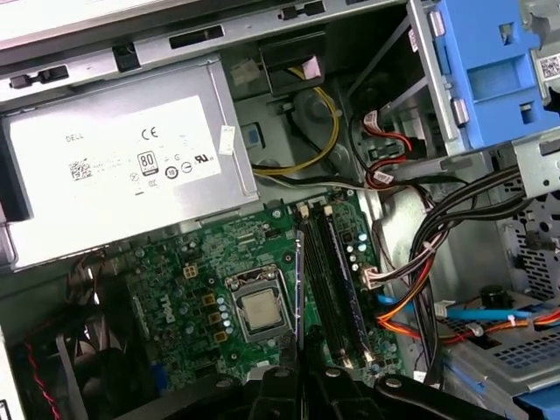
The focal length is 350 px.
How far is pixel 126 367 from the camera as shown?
23.7cm

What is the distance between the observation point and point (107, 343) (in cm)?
23.5

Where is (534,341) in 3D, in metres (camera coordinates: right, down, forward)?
(0.189, 0.095, 0.254)

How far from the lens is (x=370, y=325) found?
33.2 cm

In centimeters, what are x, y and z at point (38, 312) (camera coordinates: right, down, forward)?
(-14.4, 5.9, 20.4)

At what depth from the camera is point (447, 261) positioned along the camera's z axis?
0.36 m

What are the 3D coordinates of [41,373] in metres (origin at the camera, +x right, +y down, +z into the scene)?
(-0.123, 0.082, 0.176)

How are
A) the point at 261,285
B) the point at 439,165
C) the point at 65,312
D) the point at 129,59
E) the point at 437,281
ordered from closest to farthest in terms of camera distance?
the point at 129,59, the point at 439,165, the point at 65,312, the point at 261,285, the point at 437,281

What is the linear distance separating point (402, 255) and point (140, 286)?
25.7 cm

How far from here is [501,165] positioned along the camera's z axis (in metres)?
0.34

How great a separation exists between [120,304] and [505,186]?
373mm

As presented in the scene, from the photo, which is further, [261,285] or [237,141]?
[261,285]

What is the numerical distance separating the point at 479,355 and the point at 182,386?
0.26 m

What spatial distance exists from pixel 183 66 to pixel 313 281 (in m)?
0.22

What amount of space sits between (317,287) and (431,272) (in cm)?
12.8

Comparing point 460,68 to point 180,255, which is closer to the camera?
point 460,68

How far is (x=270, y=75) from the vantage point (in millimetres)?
188

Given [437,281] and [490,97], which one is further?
[437,281]

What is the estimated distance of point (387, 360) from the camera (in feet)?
1.10

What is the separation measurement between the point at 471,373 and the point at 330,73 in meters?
0.28

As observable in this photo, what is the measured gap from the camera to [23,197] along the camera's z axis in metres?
0.18

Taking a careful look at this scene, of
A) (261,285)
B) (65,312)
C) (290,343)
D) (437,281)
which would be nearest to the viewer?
(290,343)

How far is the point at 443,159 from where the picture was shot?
0.20 metres
